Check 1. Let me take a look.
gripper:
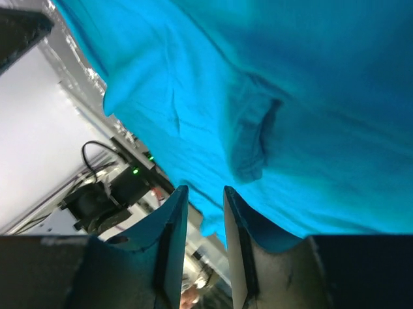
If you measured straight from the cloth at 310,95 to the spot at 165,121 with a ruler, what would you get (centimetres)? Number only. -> 14.7
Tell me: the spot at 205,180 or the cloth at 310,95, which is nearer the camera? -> cloth at 310,95
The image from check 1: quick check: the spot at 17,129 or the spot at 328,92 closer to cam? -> spot at 328,92
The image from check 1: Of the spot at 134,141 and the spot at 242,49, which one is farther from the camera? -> spot at 134,141
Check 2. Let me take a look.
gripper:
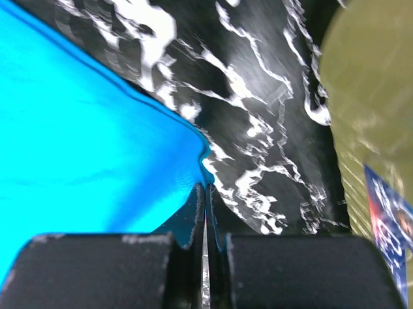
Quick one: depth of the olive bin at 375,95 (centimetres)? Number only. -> 10.8
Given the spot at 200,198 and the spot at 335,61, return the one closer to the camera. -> spot at 200,198
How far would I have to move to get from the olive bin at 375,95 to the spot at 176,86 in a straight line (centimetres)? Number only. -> 11.5
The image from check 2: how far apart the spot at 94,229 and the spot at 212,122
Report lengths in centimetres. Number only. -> 15.1
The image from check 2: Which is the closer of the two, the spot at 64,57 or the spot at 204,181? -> spot at 64,57
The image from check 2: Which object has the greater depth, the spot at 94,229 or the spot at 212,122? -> spot at 94,229
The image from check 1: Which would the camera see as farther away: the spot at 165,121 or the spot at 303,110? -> spot at 165,121
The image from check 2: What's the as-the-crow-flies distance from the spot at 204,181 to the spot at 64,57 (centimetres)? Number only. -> 13.0
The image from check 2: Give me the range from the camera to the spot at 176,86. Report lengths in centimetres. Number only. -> 17.2
